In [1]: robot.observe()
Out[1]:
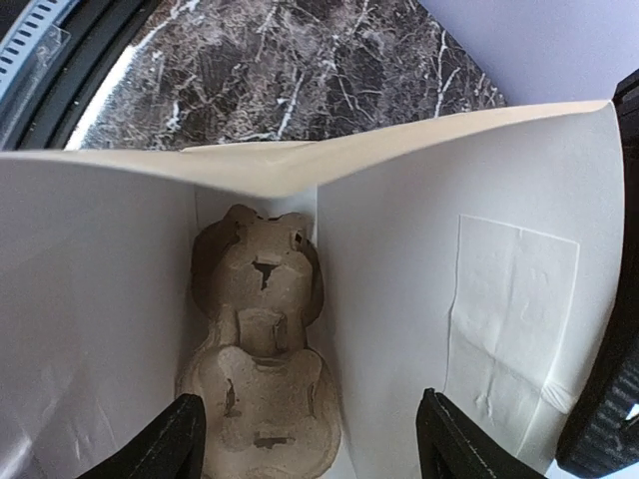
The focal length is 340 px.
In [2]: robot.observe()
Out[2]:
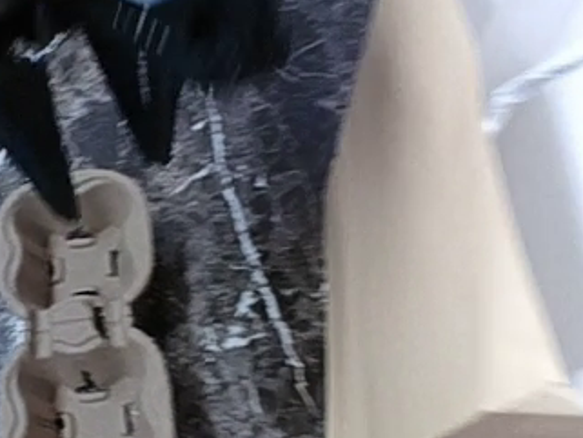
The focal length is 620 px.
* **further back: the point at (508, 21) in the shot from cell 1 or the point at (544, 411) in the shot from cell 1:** The point at (508, 21) in the shot from cell 1
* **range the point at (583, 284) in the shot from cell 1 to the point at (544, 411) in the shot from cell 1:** 36 millimeters
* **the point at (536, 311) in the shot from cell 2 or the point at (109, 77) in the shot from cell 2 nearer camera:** The point at (536, 311) in the shot from cell 2
